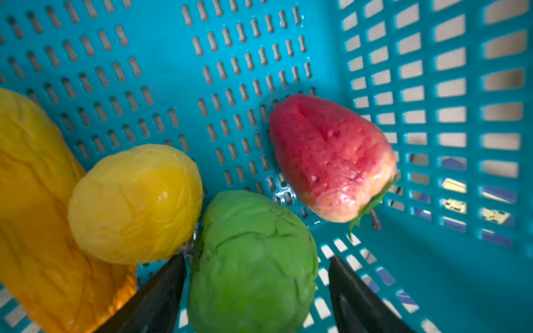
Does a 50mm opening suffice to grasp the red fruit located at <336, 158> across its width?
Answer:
No
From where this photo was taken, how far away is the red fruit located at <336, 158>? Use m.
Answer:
Roughly 0.095m.
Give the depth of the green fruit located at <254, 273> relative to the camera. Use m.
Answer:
About 0.068m from the camera.
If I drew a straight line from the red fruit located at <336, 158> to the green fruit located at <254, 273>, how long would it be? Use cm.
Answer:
I get 6.3cm.
